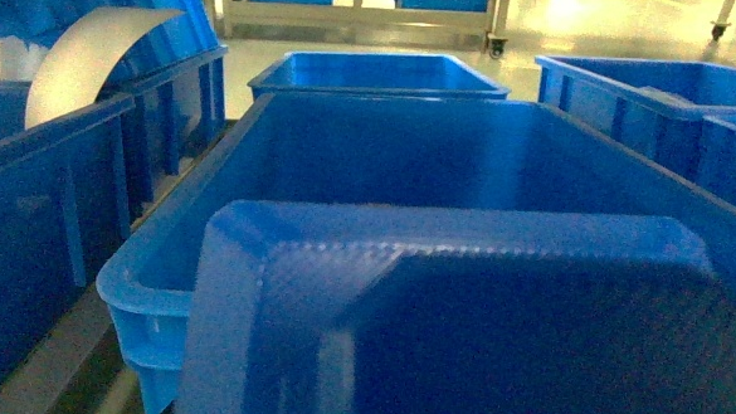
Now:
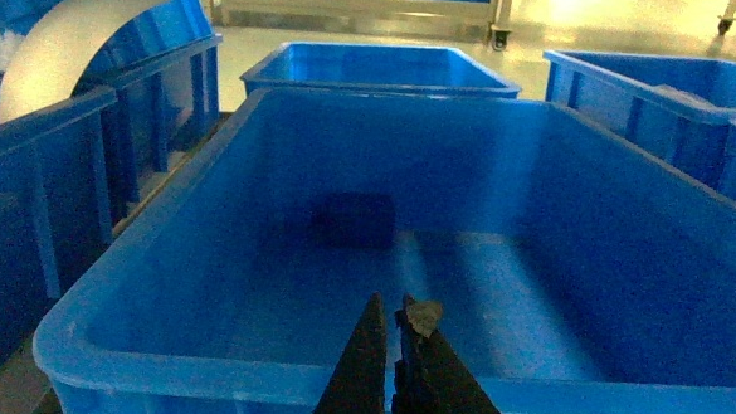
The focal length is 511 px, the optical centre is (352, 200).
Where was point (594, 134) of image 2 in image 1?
[574, 129]
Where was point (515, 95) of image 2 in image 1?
[504, 96]
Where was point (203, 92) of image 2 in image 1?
[210, 100]
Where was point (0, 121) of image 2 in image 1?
[29, 125]
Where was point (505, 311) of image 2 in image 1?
hidden
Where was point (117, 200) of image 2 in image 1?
[134, 200]
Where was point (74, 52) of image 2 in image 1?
[97, 61]
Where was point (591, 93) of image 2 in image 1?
[580, 95]
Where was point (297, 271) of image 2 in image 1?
hidden
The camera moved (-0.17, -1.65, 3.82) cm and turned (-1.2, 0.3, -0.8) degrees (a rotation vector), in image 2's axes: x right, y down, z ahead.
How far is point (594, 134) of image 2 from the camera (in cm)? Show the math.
Match in image 1: (574, 129)
Lens distortion: small
With the camera's turn undone = (574, 129) rotated by (1.2, -0.3, 0.8) degrees = (573, 121)
Shift in x = 573 − 594 = -21 px
Pixels from centre = 573 − 352 = 221 px
Depth = (focal length × move right − pixels from centre × move ahead) ÷ shift = (511 × (-0.17) − 221 × 3.82) ÷ (-21) = (-86.87 − 844.22) ÷ (-21) = -931.09 ÷ (-21) = 44.3 cm
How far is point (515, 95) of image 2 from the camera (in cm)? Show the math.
Match in image 1: (504, 96)
Lens distortion: small
With the camera's turn undone = (504, 96) rotated by (1.2, -0.3, 0.8) degrees = (503, 87)
Shift in x = 503 − 515 = -12 px
Pixels from centre = 503 − 352 = 151 px
Depth = (focal length × move right − pixels from centre × move ahead) ÷ shift = (511 × (-0.17) − 151 × 3.82) ÷ (-12) = (-86.87 − 576.82) ÷ (-12) = -663.69 ÷ (-12) = 55.3 cm
